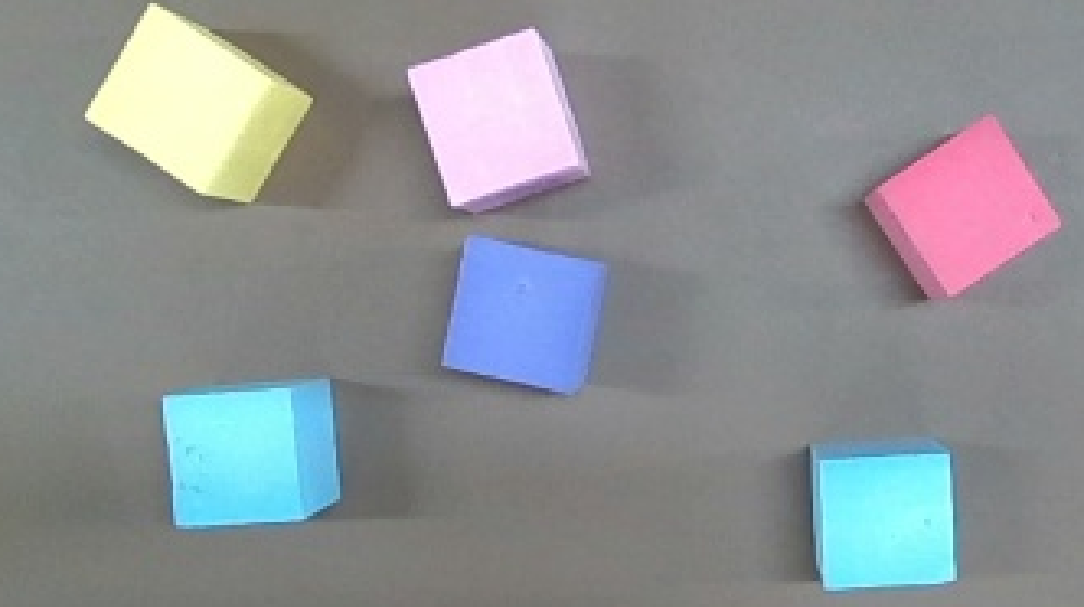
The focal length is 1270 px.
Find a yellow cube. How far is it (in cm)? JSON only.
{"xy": [191, 102], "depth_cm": 55.2}
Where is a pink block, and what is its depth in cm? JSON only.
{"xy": [501, 128], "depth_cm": 55.3}
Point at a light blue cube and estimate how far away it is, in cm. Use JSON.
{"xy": [256, 448], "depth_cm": 56.7}
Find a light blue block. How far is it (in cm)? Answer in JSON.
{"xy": [879, 494], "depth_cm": 56.6}
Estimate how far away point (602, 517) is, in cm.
62.8
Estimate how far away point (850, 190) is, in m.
0.61
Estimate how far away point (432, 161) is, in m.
0.61
